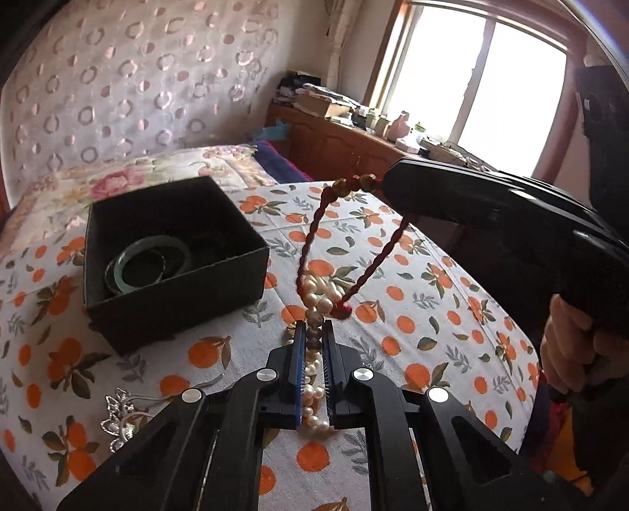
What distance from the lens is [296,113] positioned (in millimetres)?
1627

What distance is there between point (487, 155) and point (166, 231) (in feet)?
5.703

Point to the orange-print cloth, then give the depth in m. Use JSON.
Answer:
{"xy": [433, 315], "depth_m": 0.234}

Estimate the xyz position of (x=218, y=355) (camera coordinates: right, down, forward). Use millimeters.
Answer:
(-66, 60, 150)

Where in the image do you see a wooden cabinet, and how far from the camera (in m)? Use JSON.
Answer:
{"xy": [346, 149], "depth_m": 1.427}

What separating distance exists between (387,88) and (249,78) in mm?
1140

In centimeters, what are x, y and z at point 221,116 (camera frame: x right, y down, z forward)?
(-77.0, -126.2, 162.0)

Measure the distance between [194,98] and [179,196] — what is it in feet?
6.235

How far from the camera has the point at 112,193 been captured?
66.4cm

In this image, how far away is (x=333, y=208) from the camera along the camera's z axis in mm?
348

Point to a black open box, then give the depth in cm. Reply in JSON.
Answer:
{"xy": [173, 267], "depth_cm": 17.6}

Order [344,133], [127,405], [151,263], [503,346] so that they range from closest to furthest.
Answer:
[127,405] → [151,263] → [503,346] → [344,133]

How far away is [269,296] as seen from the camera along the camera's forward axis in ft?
0.656

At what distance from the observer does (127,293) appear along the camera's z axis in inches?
3.98

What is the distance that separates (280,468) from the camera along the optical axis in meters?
0.105

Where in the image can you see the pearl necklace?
(320,293)

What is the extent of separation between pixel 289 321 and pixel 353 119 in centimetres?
183.3

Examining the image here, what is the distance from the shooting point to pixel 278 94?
1768mm

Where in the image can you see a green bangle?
(151, 261)

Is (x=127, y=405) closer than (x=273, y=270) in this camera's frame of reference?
Yes

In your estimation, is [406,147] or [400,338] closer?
[400,338]

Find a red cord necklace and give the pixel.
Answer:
(310, 233)

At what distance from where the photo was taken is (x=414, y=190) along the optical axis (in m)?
0.072
